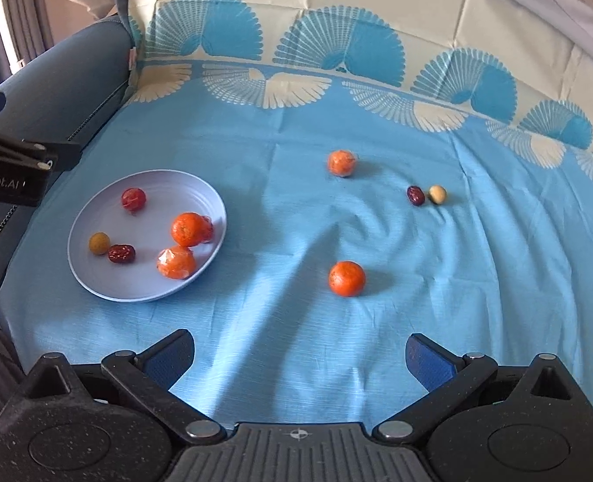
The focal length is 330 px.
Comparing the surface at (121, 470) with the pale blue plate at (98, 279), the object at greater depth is the pale blue plate at (98, 279).
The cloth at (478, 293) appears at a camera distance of 0.339 meters.
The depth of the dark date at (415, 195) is 0.419 meters.
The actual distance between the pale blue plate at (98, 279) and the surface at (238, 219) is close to 0.178 meters.
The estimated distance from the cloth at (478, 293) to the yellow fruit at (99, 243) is 0.441 meters.
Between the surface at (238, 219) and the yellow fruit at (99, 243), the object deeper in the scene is the surface at (238, 219).
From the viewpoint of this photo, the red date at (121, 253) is 0.320 meters away.
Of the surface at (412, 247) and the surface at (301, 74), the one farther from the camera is the surface at (301, 74).
